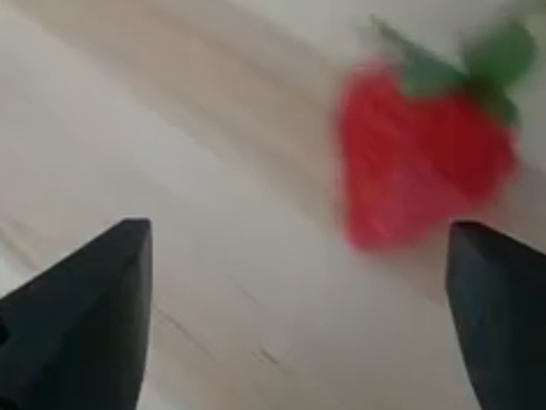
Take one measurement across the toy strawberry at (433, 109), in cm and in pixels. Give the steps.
True span ≈ 2.9 cm
Edge pixels: (349, 81), (514, 136)
Span in the image = sqrt((514 - 349)^2 + (136 - 81)^2) = 174 px
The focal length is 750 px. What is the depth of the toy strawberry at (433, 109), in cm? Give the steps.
Distance = focal length * true span / span in the image = 750 * 2.9 / 174 = 12.5 cm
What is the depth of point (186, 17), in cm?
16.9
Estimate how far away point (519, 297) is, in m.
0.084
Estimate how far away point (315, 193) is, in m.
0.151
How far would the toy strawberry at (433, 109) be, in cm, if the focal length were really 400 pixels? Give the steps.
Distance = focal length * true span / span in the image = 400 * 2.9 / 174 = 6.7 cm
